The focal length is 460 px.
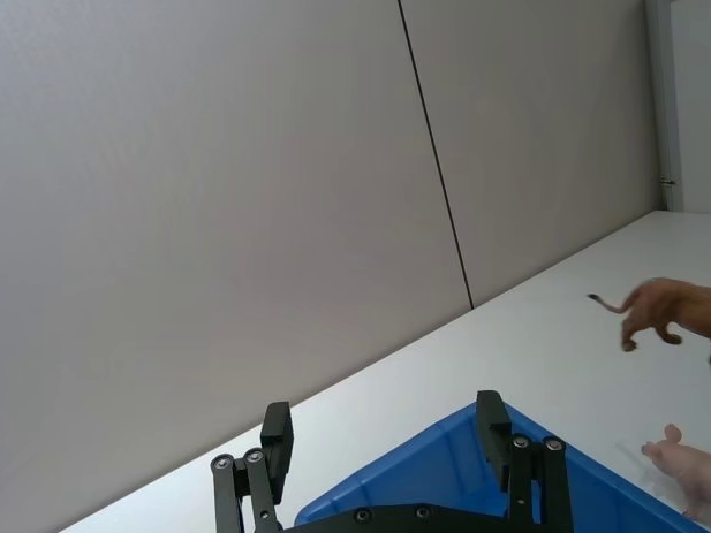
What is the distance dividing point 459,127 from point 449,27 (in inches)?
4.86

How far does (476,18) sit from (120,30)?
0.419m

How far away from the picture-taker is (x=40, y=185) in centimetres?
41.1

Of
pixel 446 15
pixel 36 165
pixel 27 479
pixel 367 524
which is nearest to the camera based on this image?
pixel 367 524

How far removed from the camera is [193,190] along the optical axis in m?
0.468

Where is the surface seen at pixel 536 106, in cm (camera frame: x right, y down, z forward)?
(25.9, -22.9, 64.0)

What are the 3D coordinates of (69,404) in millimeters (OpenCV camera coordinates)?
(-282, 137, 448)

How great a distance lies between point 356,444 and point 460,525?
0.359 metres

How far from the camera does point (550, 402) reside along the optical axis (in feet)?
1.429

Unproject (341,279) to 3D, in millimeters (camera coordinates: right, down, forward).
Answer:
(-17, 16, 558)

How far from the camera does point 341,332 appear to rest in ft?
1.871

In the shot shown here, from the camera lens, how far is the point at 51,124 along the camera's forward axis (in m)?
0.407

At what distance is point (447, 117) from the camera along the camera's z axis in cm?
58.5

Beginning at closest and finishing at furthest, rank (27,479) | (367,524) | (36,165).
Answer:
(367,524) < (36,165) < (27,479)

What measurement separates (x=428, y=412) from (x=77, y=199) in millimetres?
403

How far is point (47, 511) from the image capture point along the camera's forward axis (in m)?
0.455

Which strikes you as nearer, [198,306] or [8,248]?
[8,248]

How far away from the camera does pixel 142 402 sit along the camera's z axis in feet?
1.572

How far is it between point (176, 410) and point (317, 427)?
154 mm

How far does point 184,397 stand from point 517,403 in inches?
13.81

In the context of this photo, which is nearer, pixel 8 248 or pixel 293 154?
pixel 8 248

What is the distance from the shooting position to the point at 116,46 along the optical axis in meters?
0.419

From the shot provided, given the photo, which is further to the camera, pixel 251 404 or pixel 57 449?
pixel 251 404
